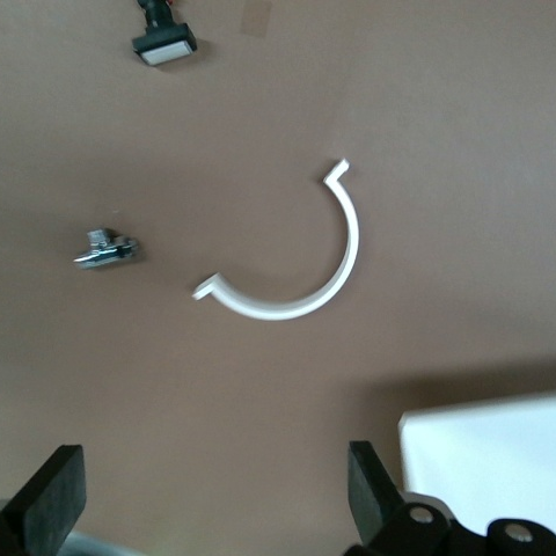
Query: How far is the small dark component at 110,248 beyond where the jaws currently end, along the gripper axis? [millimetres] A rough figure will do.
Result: 293
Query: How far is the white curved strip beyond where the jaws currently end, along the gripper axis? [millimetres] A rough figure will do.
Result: 294
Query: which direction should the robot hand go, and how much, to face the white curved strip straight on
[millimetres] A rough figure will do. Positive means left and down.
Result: [-15, -12]
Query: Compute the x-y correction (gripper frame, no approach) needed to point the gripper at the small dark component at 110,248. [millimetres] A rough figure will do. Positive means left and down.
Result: [127, -71]
